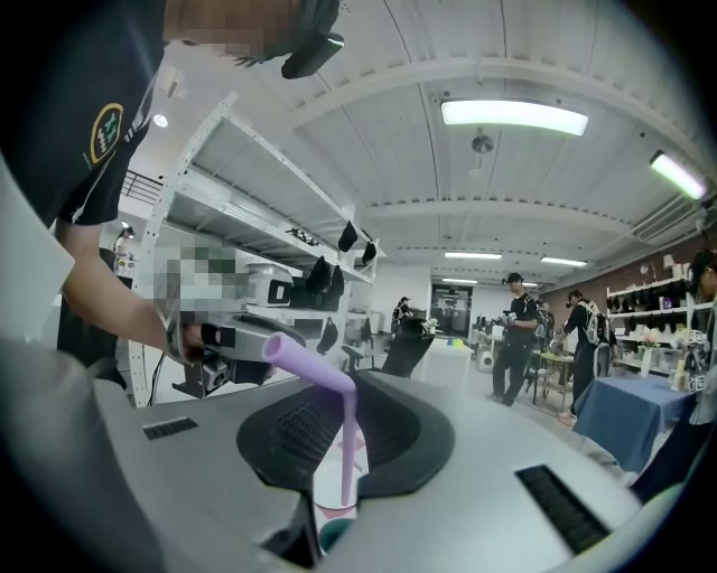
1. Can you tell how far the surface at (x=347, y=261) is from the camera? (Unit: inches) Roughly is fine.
It's 94 inches away.
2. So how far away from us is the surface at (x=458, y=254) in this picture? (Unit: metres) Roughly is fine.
3.18 metres or so.
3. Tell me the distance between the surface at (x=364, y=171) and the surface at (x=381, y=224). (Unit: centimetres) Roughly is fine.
Estimated: 137 centimetres.
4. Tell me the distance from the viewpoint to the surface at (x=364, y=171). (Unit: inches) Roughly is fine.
Its depth is about 80 inches.
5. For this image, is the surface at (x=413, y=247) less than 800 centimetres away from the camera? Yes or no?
Yes
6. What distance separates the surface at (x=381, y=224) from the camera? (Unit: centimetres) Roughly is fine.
Looks like 333 centimetres.
